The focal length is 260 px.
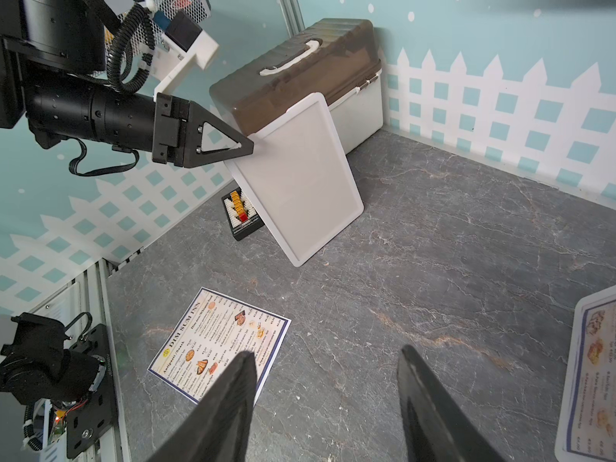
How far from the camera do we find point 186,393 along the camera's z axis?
40.3cm

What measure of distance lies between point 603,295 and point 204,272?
23.59 inches

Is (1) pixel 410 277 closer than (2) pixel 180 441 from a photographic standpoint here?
No

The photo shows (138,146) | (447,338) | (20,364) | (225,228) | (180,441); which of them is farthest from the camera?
(225,228)

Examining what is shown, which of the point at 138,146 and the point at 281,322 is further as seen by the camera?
the point at 281,322

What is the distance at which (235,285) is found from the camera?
1.617ft

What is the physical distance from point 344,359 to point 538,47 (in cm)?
49.2

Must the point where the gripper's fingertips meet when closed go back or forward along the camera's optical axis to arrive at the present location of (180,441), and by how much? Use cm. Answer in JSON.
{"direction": "back", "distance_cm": 3.2}

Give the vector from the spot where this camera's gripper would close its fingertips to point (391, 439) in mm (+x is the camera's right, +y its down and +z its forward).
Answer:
(89, 170, 196)

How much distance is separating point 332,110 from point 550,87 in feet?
1.14

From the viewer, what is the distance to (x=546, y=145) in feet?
1.33

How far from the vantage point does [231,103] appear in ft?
1.46

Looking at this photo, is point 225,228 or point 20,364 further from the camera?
point 225,228

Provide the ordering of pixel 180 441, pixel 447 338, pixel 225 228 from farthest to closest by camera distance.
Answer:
pixel 225 228 → pixel 447 338 → pixel 180 441

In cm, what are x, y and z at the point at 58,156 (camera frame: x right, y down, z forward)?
(-50.3, -14.0, 54.8)

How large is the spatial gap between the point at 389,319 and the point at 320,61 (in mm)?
430

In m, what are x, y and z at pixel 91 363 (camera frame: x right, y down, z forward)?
(-0.352, 0.201, 0.449)

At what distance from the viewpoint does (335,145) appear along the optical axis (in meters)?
0.40

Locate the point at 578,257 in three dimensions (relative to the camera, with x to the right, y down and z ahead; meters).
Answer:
(0.365, 0.034, 0.328)

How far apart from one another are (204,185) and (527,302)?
2.434ft

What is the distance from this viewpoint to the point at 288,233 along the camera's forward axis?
1.466 feet

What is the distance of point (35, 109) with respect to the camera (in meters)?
0.26

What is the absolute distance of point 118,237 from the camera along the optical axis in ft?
2.23

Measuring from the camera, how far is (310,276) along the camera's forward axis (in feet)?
1.48

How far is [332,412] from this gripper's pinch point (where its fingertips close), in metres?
0.28

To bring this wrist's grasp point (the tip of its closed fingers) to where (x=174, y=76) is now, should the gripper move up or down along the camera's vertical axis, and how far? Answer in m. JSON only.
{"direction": "up", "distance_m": 0.204}

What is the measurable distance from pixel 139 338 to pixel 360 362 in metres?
0.40
